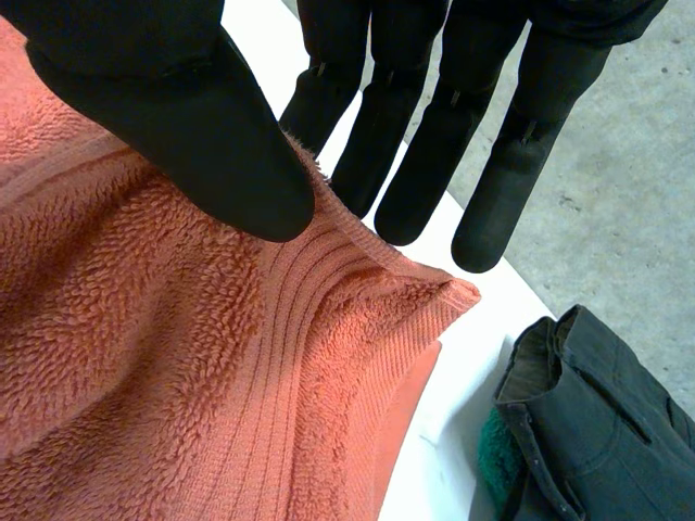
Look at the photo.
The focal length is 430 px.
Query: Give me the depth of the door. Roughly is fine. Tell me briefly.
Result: There isn't a door in this view.
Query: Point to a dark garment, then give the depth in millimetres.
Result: (x=586, y=423), 196 mm
